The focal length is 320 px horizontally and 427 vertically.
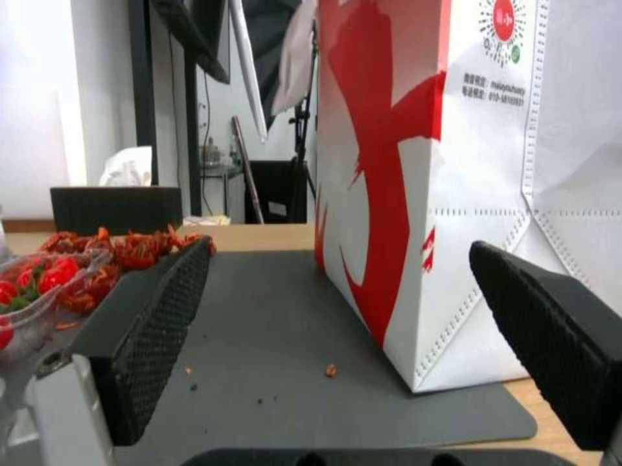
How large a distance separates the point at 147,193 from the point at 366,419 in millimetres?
625

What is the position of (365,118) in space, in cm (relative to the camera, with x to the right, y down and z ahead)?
(4.5, -6.9, 25.2)

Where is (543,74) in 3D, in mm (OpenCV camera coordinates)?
(153, -78, 203)

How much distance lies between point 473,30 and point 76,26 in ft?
2.757

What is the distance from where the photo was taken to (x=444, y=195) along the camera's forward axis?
0.627 ft

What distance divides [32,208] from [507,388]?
913 millimetres

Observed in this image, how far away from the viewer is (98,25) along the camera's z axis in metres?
0.758

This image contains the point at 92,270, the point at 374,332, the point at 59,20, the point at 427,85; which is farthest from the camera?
the point at 59,20

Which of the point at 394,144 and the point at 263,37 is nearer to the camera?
the point at 394,144

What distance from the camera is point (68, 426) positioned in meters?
0.060

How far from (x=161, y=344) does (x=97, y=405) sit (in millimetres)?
22

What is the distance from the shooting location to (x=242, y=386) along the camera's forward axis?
0.228 meters

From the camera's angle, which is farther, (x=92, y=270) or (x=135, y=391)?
(x=92, y=270)

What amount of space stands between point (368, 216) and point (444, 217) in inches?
2.81

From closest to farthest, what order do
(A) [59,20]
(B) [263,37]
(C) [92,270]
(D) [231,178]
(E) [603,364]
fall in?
(E) [603,364], (C) [92,270], (A) [59,20], (B) [263,37], (D) [231,178]

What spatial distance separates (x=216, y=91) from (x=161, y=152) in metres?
1.655

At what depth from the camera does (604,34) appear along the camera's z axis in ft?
0.672

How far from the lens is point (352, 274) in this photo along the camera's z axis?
0.288 m

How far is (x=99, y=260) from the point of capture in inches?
15.02

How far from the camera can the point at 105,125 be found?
0.797 meters

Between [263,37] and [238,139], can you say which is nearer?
[263,37]

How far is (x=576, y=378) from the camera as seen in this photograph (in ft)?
0.246

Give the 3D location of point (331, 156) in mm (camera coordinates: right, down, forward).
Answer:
(22, -59, 326)
